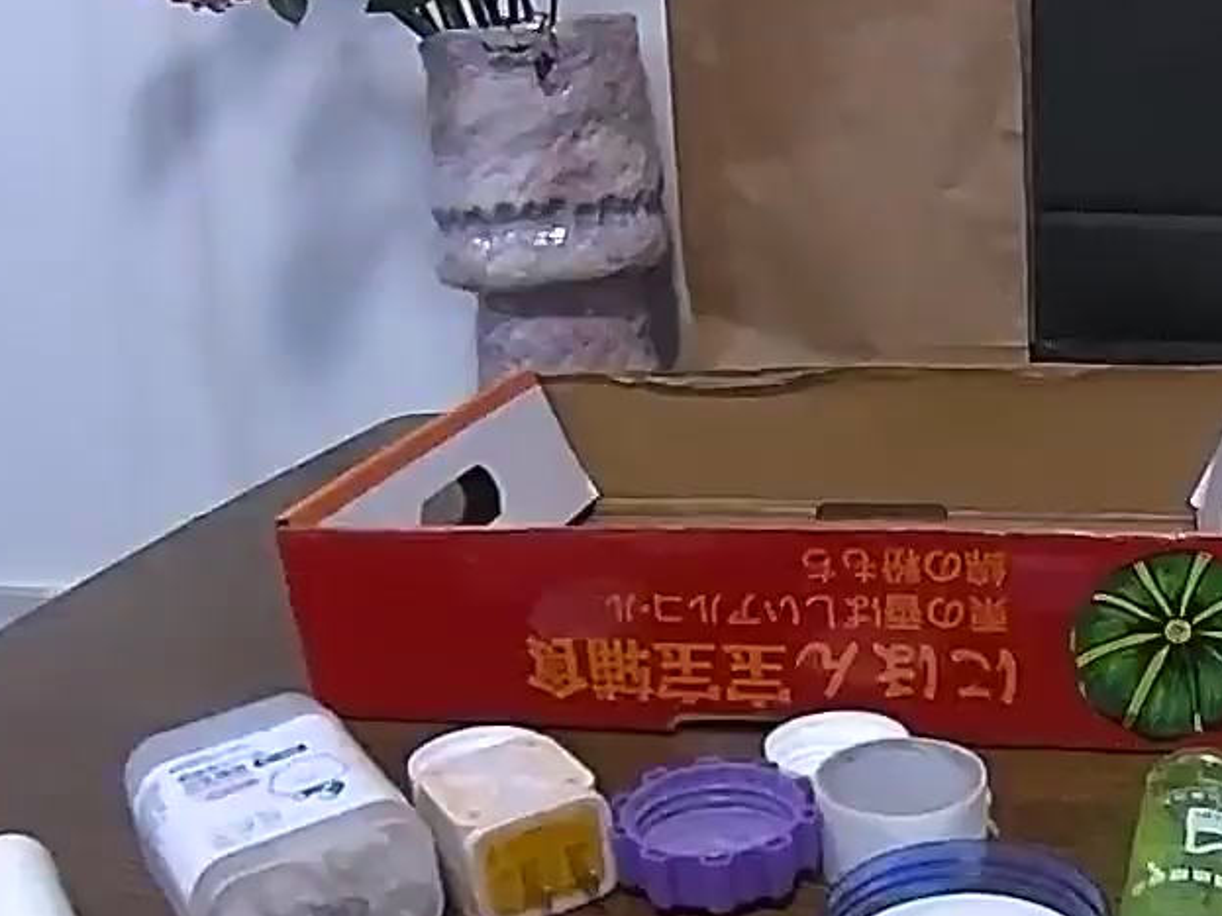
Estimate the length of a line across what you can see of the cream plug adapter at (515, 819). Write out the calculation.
True size ≈ 4.4 cm
Endpoints: (437, 851), (598, 787)
Apparent size = √((598 - 437)² + (851 - 787)²) = 173 px
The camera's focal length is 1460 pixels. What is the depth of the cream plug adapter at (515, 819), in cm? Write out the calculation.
Depth = focal length × true size / apparent size = 1460 × 4.4 / 173 = 37.1 cm
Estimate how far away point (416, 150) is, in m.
0.890
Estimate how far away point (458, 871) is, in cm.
36.2
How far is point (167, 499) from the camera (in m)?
1.067
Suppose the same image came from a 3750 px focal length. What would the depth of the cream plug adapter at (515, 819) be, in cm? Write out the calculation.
Depth = focal length × true size / apparent size = 3750 × 4.4 / 173 = 95.4 cm
